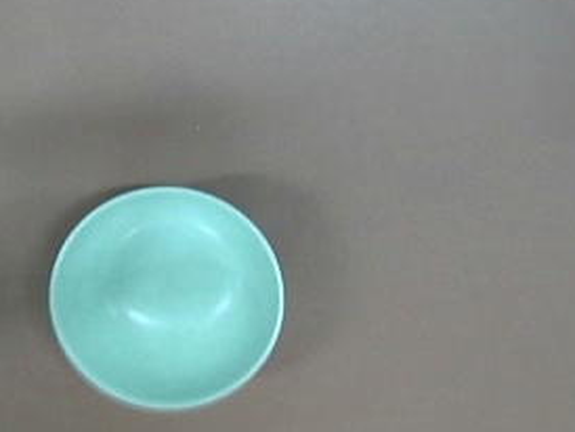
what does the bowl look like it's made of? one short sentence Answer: it looks like glazed ceramic or smooth plastic, though it's hard to be sure which.
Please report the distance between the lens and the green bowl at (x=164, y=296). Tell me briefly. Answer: 50.8 cm or so.
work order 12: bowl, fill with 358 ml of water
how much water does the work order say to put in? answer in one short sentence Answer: the work order says to fill it with 358 ml of water.
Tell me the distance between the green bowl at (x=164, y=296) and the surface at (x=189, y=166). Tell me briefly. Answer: Best guess: 8.4 cm.
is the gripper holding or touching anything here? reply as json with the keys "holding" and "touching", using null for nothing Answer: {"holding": null, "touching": null}
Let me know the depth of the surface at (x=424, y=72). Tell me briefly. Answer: Approximately 48.8 cm.
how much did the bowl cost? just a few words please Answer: can't tell from a photo
